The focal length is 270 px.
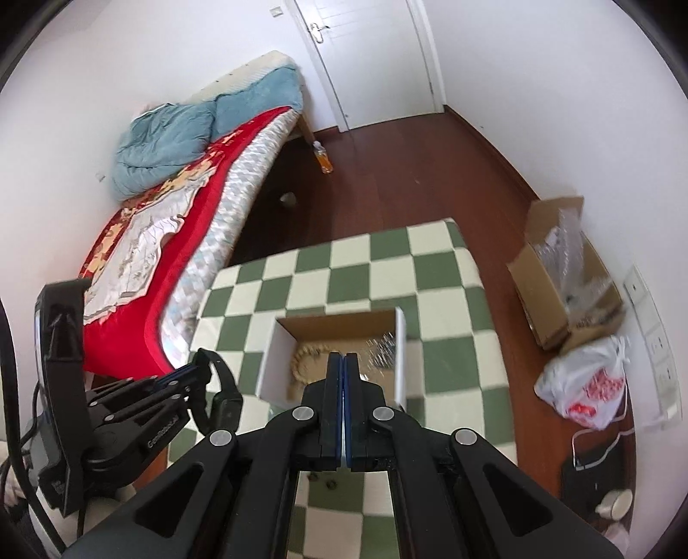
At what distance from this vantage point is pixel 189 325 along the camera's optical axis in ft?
1.85

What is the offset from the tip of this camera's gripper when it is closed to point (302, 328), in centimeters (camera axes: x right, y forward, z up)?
(-6.0, 26.4, -1.8)

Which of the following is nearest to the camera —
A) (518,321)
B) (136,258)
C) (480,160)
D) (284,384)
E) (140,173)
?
(284,384)

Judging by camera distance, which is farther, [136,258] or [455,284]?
[136,258]

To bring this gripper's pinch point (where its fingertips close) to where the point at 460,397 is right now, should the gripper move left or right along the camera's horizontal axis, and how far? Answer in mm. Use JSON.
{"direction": "right", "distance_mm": 153}

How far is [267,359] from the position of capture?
0.35 metres

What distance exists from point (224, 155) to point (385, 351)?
4.083 feet

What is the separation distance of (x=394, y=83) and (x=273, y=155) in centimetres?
140.9

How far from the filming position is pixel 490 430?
0.26m

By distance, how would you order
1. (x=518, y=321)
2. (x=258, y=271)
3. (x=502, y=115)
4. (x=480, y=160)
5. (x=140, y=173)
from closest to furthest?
(x=258, y=271)
(x=518, y=321)
(x=502, y=115)
(x=480, y=160)
(x=140, y=173)

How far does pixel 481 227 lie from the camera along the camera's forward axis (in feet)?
3.34

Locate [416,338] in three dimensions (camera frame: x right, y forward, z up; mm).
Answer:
(108, 372, -67)

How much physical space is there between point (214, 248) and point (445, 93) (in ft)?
7.27

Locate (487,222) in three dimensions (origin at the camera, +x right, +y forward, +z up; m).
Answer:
(0.648, 1.025, 0.312)

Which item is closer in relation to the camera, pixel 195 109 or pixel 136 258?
pixel 136 258

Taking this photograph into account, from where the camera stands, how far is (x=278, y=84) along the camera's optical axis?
4.858 feet

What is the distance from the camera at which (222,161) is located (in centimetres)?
102.1

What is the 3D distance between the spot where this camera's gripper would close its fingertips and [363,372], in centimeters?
25.1

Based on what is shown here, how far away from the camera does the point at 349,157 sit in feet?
5.61

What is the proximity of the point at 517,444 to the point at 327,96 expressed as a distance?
2508 millimetres

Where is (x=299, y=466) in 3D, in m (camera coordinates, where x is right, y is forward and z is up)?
(-0.013, 0.068, -0.054)

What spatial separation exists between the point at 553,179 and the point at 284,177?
1.73 metres

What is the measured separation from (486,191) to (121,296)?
160.5cm

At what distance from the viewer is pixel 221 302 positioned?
548 millimetres

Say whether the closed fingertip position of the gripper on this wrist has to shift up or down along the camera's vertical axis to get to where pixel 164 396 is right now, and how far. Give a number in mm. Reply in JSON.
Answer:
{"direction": "down", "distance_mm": 36}

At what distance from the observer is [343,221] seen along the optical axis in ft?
4.27

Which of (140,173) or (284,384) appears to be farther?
(140,173)
